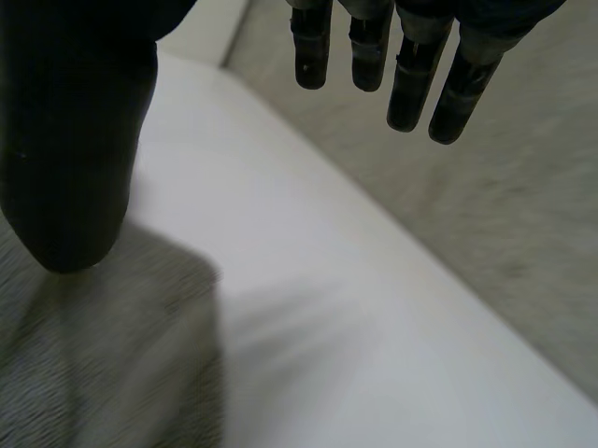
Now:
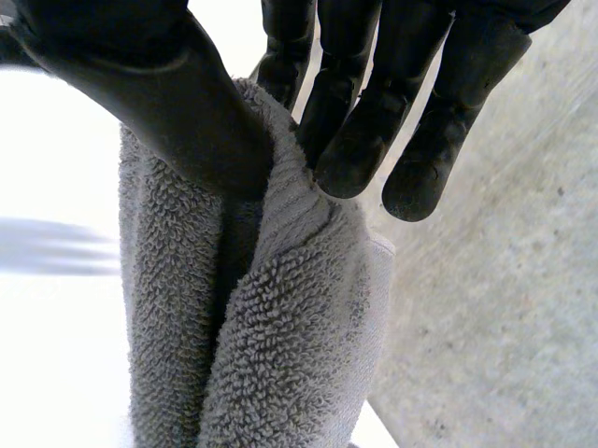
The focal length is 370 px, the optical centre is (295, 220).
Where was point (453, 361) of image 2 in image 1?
[523, 204]
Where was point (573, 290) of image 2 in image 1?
out of view
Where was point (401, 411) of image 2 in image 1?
[473, 262]
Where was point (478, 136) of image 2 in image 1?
out of view
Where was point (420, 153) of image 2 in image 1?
moved
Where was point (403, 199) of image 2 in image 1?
moved
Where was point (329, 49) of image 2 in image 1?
moved
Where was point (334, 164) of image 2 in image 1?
moved
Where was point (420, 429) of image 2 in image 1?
[495, 274]
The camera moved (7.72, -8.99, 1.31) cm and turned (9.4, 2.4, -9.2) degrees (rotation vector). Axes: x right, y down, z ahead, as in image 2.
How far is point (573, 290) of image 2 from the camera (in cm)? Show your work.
Match in image 1: out of view, so can't triangulate
Depth by eye ~ 46.7 cm
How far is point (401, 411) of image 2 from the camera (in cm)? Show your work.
Match in image 1: (473, 262)
Lens distortion: small
With the camera's turn undone = (473, 262) rotated by (-9.4, -2.4, 9.2) degrees = (447, 351)
Disparity in y = 351 - 411 = -60 px
Pixels from centre = 351 - 220 = 131 px
Depth = (focal length * move down - pixels from centre * move ahead) / disparity = (370 * (-8.99) - 131 * 1.31) / (-60) = (-3326.3 - 171.61) / (-60) = -3497.91 / (-60) = 58.3 cm
